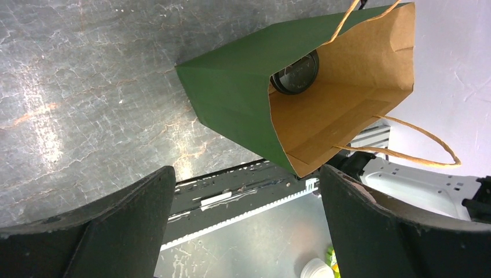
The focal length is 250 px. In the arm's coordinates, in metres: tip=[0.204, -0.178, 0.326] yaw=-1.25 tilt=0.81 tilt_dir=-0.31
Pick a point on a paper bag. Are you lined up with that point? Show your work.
Paper bag: at (290, 127)
Where the gripper would land if it went straight down: (145, 110)
Gap right in the picture ≈ 0.155 m
Gap up in the picture ≈ -0.017 m
Picture right, in the arm's axes = (cos(yaw), sin(yaw)) = (cos(-1.25), sin(-1.25)) = (0.315, -0.949)
Picture up, in the arm's axes = (-sin(yaw), cos(yaw)) = (0.949, 0.315)
Move = gap right × picture right + gap up × picture up = 0.155 × (0.315, -0.949) + (-0.017) × (0.949, 0.315) = (0.033, -0.152) m
Target = tip + move = (0.204, -0.178) + (0.033, -0.152) = (0.237, -0.330) m
Distance to move = √(0.033² + (-0.152)²) = 0.156 m
Lined up (within 0.02 m)? 0.156 ≥ 0.02, so no
